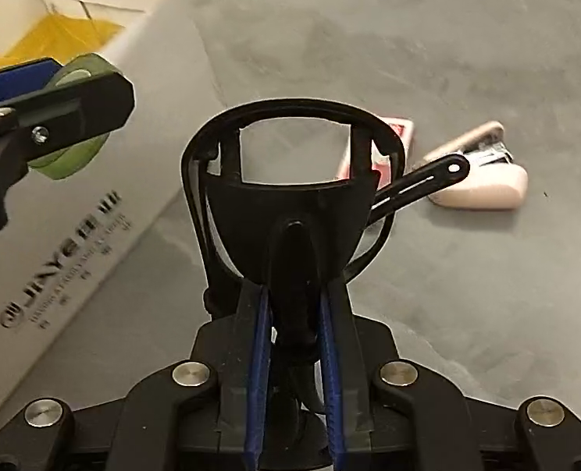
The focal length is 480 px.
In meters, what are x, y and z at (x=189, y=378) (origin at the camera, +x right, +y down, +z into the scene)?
(-0.018, 0.026, 0.081)

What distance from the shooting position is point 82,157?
0.148 metres

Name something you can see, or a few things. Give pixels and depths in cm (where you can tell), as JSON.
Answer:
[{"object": "red box", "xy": [383, 162]}, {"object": "stapler", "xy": [483, 182], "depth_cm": 24.9}, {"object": "white box", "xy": [105, 221], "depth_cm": 26.9}, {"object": "green roll", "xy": [78, 158], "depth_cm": 14.8}]

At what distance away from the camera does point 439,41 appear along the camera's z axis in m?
0.352

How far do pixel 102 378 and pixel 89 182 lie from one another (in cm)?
11.5

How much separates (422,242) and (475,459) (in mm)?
213

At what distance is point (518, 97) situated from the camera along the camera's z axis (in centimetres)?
30.5

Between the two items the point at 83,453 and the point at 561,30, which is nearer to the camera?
the point at 83,453

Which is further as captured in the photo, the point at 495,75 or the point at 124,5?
the point at 495,75

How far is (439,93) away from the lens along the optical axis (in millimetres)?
322

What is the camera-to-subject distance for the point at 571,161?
10.62 inches

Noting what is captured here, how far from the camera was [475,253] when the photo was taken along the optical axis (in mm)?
255

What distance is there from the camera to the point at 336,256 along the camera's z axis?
115mm

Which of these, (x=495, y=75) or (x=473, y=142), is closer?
(x=473, y=142)

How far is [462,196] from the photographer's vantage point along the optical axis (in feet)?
0.845

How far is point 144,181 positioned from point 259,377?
22.2 centimetres

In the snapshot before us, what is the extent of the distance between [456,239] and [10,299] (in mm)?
252

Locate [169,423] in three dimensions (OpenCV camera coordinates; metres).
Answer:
(-0.019, 0.030, 0.070)
